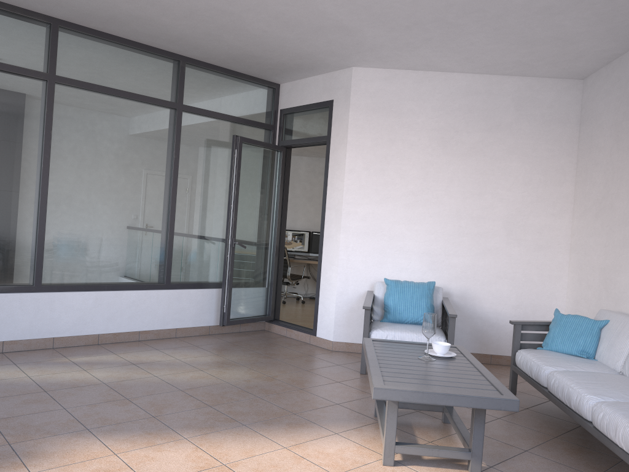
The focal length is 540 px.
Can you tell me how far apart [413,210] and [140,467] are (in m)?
3.67

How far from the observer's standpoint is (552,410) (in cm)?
410

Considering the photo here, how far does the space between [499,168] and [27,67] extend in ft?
14.6

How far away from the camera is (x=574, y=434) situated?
3604 millimetres

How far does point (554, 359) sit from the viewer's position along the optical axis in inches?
156

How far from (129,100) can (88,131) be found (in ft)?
1.70

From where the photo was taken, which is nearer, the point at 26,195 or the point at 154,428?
the point at 154,428

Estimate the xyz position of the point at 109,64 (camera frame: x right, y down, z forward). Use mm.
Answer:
(-1919, -1608, 5103)

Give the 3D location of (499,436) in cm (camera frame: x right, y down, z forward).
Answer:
(117, 127, 347)

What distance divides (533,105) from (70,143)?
4.44m

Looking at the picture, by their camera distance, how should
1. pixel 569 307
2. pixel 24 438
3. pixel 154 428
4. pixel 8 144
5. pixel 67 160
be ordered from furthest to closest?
pixel 569 307 → pixel 67 160 → pixel 8 144 → pixel 154 428 → pixel 24 438

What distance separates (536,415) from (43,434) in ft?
10.7

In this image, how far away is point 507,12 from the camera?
3963 mm

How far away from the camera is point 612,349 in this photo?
3.88 m

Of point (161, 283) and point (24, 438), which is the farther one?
point (161, 283)

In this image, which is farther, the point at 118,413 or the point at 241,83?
the point at 241,83

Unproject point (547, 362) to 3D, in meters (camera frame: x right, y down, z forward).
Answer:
(1.67, 0.90, 3.89)

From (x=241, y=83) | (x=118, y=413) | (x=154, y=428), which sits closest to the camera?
(x=154, y=428)

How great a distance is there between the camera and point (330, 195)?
5.69m

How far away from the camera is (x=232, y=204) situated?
573cm

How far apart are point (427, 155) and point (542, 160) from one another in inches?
44.8

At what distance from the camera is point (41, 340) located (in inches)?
188

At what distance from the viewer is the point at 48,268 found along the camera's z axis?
191 inches
